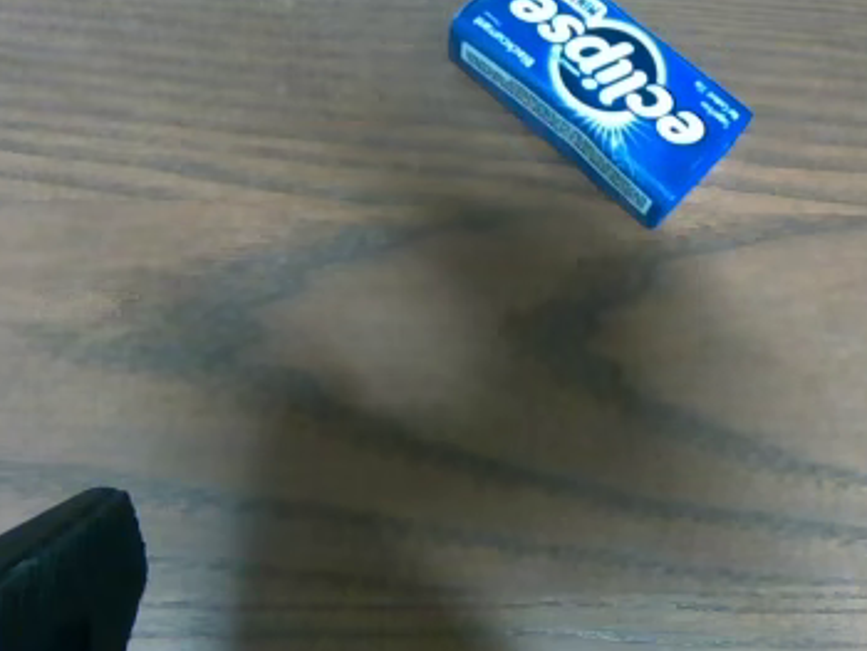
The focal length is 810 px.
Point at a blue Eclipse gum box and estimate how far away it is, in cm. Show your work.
Position in the image: (588, 77)
Endpoints: (546, 137), (640, 28)
Size in pixels = sqrt((640 - 546)**2 + (137 - 28)**2) = 144 px
Real size ~ 3.8 cm
Depth = focal length * real size / size in pixels = 810 * 3.8 / 144 = 21.4 cm
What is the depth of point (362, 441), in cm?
19.5
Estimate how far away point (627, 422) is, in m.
0.201
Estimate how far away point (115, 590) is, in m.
0.093
